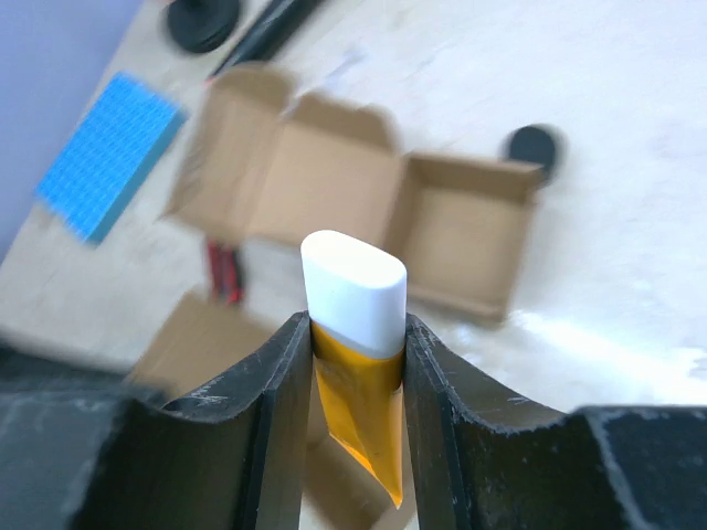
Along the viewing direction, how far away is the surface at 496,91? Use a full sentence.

From where the picture was taken, the surface at 496,91 is about 40 cm away.

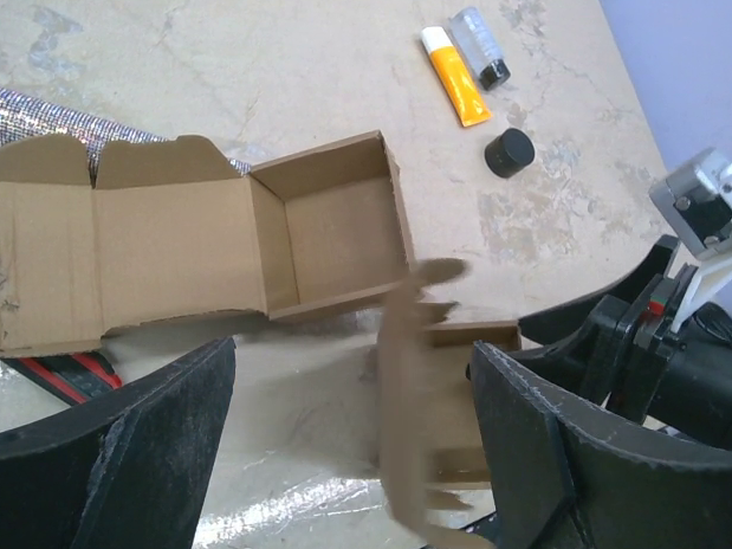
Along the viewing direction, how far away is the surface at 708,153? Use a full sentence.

From where the picture was taken, the surface at 708,153 is about 19 cm away.

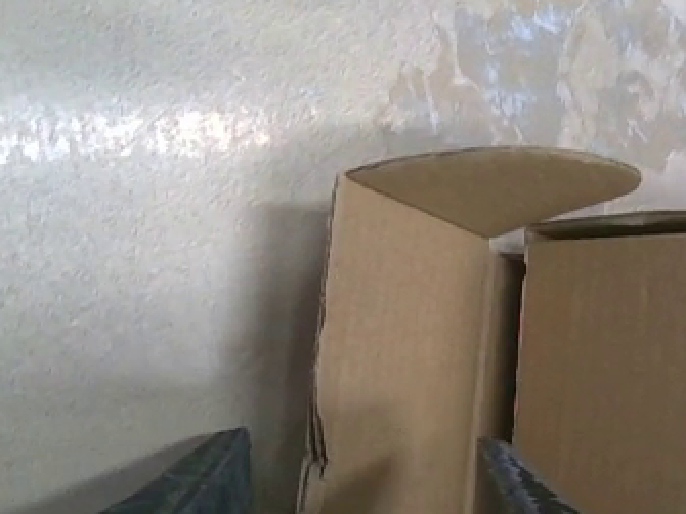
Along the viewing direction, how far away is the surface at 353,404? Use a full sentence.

From where the picture was taken, the surface at 353,404 is about 15 cm away.

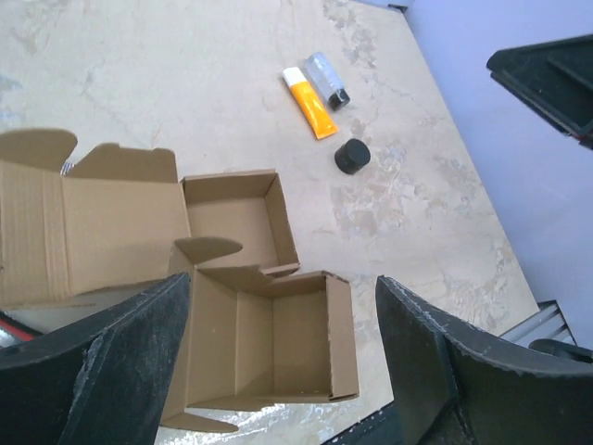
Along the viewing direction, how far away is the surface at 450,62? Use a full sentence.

From where the picture was taken, the surface at 450,62 is about 79 cm away.

